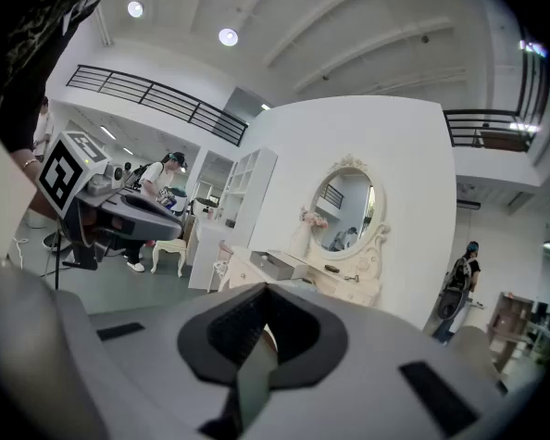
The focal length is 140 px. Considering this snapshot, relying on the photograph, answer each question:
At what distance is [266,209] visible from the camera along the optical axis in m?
1.608

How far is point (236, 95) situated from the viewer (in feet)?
12.127

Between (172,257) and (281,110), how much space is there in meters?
3.138

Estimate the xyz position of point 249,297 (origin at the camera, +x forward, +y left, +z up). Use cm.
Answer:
(8.5, 1.6, -5.1)

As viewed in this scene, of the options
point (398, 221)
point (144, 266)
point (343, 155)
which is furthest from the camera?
point (144, 266)

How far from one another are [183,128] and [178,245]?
3209 mm

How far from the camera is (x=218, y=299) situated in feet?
0.252

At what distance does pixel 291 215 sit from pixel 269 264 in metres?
0.636

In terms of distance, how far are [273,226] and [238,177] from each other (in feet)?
3.631

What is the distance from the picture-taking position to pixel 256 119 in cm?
317.9

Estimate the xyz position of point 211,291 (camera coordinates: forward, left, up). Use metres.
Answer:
(1.494, 0.758, -0.863)

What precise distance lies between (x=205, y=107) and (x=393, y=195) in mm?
4724

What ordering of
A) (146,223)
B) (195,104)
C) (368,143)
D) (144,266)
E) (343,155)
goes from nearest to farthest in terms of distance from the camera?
(146,223), (368,143), (343,155), (144,266), (195,104)

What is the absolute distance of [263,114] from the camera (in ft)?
9.605

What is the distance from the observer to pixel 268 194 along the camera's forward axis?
5.402 ft

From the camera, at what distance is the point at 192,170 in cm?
311.5

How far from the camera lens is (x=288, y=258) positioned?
32.61 inches

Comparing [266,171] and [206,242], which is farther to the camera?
[266,171]

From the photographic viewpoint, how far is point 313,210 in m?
1.058

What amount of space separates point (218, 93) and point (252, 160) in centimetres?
369.3

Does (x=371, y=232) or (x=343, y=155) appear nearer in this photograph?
(x=371, y=232)

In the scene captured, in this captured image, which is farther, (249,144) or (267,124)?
(249,144)

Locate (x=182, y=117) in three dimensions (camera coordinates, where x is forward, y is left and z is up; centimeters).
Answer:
(277.8, 242.5, 273.4)
